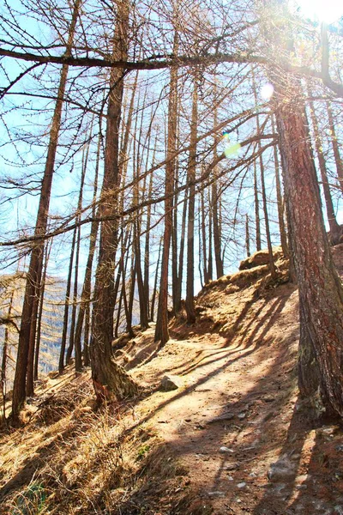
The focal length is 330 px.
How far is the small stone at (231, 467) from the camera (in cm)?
318.8
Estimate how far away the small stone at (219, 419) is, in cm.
449.6
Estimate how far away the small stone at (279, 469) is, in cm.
289.4
